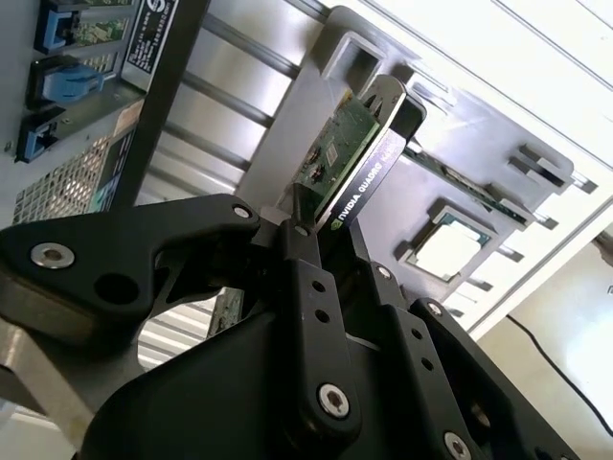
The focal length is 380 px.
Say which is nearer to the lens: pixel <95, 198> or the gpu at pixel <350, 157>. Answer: gpu at pixel <350, 157>
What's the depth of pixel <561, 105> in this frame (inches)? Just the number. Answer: 10.6
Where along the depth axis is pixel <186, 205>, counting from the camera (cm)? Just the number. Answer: 9.8
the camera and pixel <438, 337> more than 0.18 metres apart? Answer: no
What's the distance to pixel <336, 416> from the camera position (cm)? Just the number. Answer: 6.0
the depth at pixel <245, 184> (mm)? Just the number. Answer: 297
